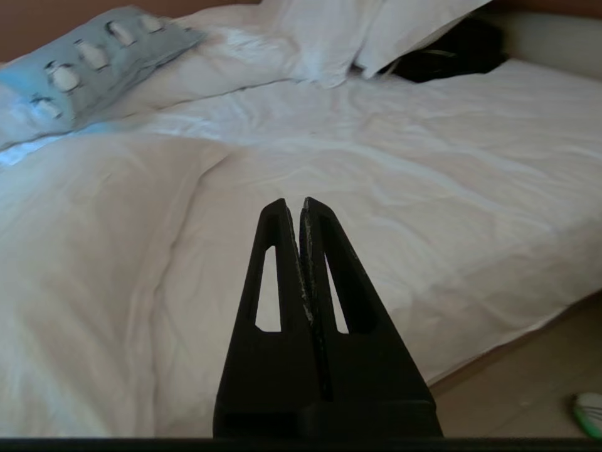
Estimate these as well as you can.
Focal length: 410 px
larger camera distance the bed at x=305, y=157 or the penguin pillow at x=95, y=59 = The penguin pillow.
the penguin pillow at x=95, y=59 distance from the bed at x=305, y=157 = 73cm.
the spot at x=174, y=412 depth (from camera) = 53cm.
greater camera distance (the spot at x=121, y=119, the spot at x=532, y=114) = The spot at x=121, y=119.
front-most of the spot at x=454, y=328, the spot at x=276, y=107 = The spot at x=454, y=328.
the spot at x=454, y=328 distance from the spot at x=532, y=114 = 64cm.
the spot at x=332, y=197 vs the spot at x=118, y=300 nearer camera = The spot at x=118, y=300.
